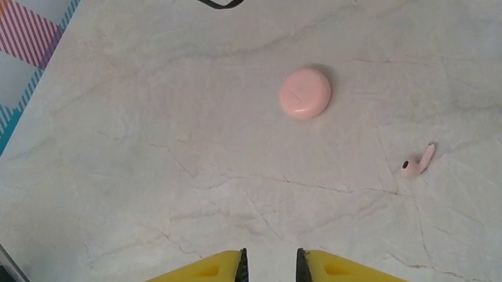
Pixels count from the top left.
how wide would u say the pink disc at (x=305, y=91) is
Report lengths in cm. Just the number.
4.7
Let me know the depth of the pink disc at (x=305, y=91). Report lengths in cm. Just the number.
34.6
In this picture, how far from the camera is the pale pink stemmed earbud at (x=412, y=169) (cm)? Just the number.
28.4
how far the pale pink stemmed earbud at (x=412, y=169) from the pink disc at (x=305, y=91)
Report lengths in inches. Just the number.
4.5
